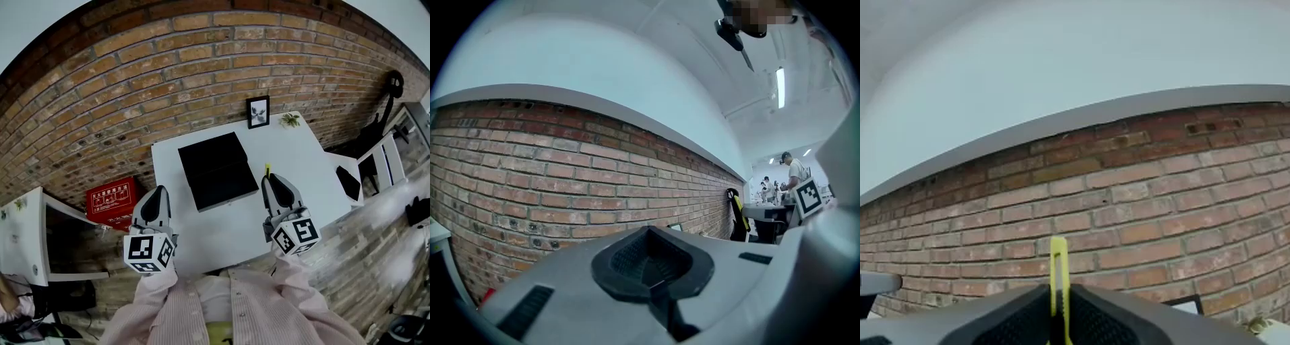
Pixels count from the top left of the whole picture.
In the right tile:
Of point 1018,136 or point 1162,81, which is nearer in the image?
point 1162,81

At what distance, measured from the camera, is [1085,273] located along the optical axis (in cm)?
45.4

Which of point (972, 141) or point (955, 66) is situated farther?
point (955, 66)

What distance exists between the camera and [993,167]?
670mm

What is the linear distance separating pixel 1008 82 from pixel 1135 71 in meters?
0.44

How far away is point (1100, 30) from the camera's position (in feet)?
2.20

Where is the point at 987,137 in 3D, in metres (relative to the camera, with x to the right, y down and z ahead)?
(-0.278, -0.117, 0.557)

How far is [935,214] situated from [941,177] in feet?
0.56

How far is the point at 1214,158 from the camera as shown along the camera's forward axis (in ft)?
1.68

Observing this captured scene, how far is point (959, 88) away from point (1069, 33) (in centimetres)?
53.0

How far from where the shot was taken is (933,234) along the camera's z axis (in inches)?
23.93

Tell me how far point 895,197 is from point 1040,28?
3.802 feet

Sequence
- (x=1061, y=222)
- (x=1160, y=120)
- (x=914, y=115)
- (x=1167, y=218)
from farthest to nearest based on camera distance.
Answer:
(x=914, y=115), (x=1160, y=120), (x=1061, y=222), (x=1167, y=218)

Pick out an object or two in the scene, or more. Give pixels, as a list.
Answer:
- yellow utility knife [1059,311]

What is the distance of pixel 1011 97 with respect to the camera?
59.2 cm

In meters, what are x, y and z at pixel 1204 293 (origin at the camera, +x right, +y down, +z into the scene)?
(0.343, 0.300, 0.365)

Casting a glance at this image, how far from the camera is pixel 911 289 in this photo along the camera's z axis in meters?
0.52

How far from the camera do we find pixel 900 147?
2.231 feet
